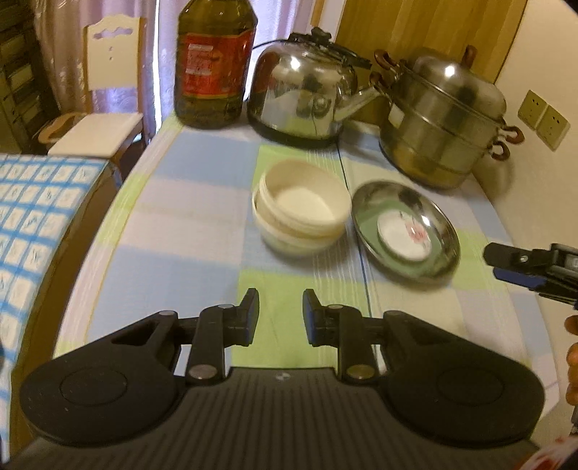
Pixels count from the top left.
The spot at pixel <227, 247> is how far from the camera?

It's about 36.2 cm away.

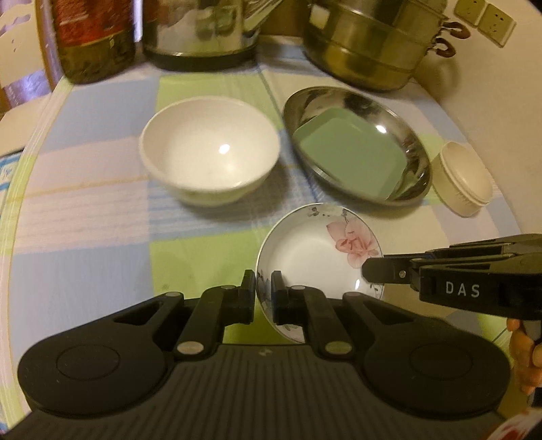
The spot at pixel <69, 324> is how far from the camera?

It's about 15.9 cm away.

